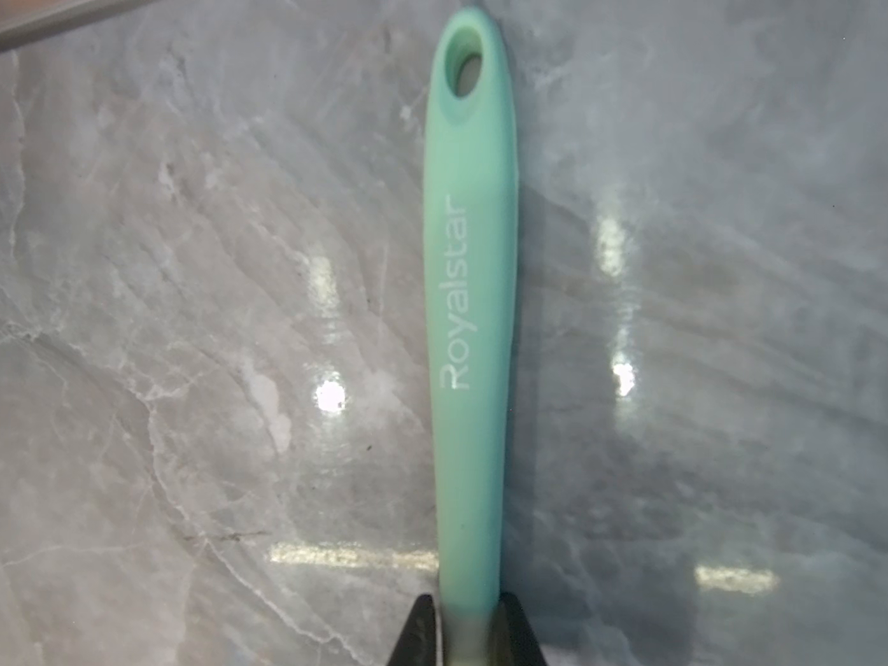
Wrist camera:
Prompt: Is the gripper going to be short of the mint-handled spatula at (468, 123) even after moving 1.3 centimeters in the direction it points?
Response: yes

Prompt: From the wrist camera's point of view, how high or low is the mint-handled spatula at (468, 123) relative to the gripper's aim?
Response: The up/down offset of the mint-handled spatula at (468, 123) from the tool axis, in the gripper's own frame, is 9.1 centimeters up.

